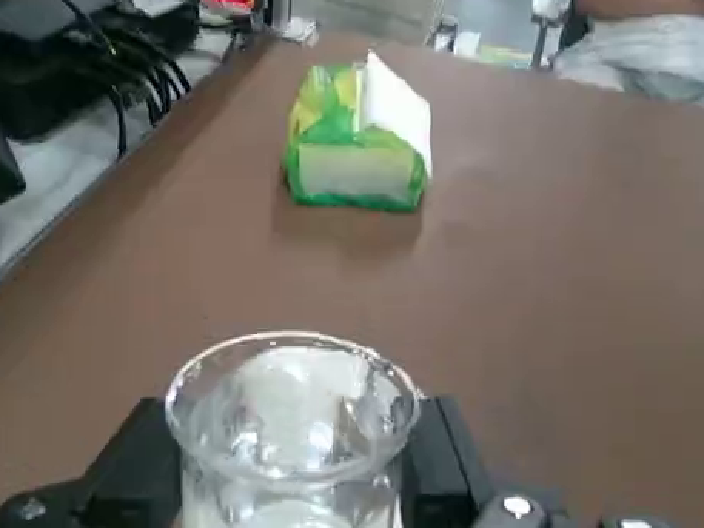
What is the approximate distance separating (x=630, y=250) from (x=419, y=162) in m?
0.178

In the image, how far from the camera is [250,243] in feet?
1.380

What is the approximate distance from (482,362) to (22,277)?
11.62 inches

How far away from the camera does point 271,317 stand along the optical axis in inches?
14.74

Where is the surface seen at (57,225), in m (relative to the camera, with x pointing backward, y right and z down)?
(-0.415, -0.209, -0.028)

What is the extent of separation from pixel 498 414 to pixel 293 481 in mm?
246

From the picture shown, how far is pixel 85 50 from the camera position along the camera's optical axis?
1.723 ft

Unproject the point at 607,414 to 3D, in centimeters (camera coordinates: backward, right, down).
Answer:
(-34.9, 14.6, 8.6)

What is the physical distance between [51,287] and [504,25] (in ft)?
9.466

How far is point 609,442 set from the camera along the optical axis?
1.104 feet

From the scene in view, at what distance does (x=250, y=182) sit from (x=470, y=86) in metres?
0.291

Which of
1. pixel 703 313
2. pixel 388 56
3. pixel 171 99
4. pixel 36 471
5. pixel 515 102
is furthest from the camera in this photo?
pixel 388 56

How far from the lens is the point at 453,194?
1.605ft

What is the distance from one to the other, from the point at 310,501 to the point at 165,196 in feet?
1.213

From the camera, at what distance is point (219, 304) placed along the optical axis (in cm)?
37.8

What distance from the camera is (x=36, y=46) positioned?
19.28 inches

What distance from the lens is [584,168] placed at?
0.540 m

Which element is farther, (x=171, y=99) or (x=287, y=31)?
(x=287, y=31)

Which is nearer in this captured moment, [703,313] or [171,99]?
[703,313]

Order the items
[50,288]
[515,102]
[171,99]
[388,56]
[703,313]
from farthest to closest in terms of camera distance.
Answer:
[388,56]
[515,102]
[171,99]
[703,313]
[50,288]

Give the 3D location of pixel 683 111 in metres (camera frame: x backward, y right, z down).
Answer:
(-0.645, 0.360, -0.167)

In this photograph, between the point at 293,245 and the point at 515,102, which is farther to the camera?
the point at 515,102

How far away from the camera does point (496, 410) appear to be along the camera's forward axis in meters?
0.343
